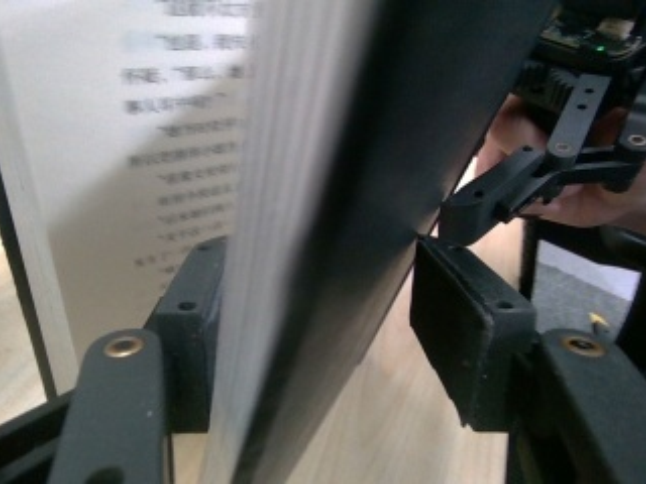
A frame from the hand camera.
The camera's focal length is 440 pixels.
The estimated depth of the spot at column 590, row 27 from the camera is 197 mm.
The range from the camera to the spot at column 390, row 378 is 254 mm.
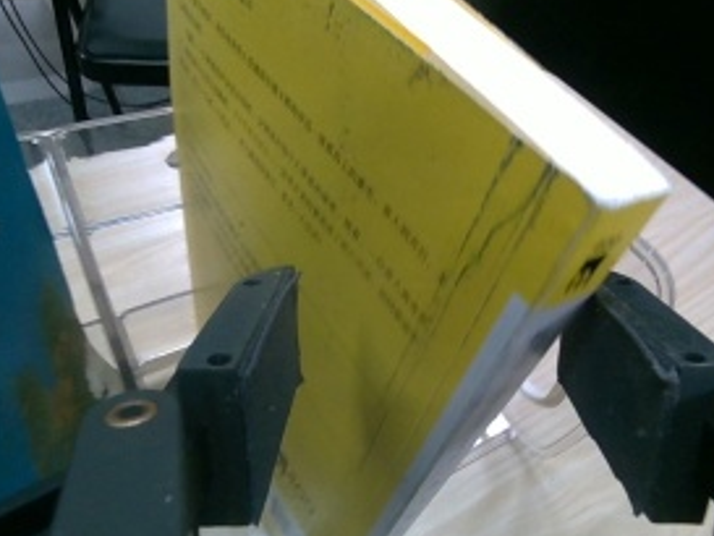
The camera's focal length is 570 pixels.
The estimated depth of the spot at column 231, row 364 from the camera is 71 mm.
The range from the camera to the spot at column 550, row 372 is 249 mm.
